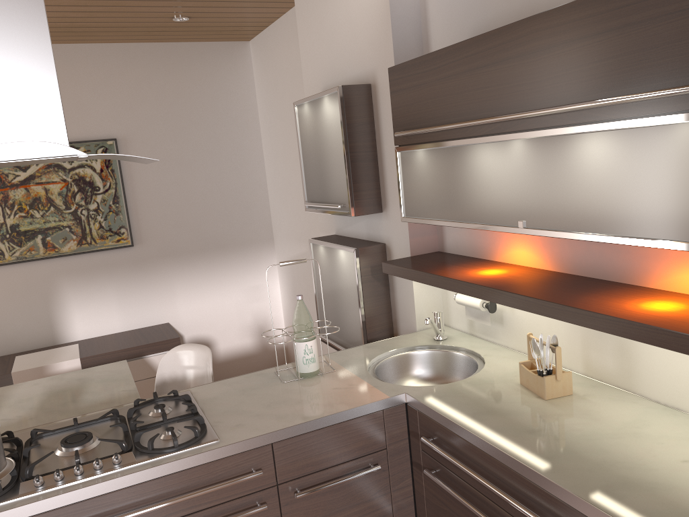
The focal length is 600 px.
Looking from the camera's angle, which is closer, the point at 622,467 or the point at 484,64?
the point at 622,467

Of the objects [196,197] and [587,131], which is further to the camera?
[196,197]

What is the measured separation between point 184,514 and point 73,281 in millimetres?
3040

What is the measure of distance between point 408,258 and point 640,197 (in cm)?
134

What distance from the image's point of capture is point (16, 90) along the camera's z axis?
5.27ft

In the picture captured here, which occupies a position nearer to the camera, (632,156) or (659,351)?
(632,156)

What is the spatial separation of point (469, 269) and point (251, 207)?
2.90 metres

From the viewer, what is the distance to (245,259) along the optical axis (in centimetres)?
488

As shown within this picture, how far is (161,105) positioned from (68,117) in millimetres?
645

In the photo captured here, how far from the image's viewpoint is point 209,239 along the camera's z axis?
4741mm

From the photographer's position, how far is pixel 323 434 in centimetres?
195

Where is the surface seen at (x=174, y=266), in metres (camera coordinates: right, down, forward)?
(-1.32, 0.07, 4.65)

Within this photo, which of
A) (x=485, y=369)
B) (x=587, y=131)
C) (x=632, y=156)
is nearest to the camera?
(x=632, y=156)

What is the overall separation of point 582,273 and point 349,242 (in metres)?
1.30

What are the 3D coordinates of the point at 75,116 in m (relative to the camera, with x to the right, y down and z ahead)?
(-1.91, -1.01, 4.24)

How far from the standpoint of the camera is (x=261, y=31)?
4.40 metres

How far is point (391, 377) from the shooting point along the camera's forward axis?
8.13 ft

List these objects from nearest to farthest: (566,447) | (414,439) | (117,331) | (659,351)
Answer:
(566,447) → (659,351) → (414,439) → (117,331)

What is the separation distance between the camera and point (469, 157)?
194 cm

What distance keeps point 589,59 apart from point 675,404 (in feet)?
3.38

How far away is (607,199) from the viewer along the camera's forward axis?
4.83 ft

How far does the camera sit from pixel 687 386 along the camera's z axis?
5.58ft

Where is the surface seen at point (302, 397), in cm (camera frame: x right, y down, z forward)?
(-15, 49, 212)
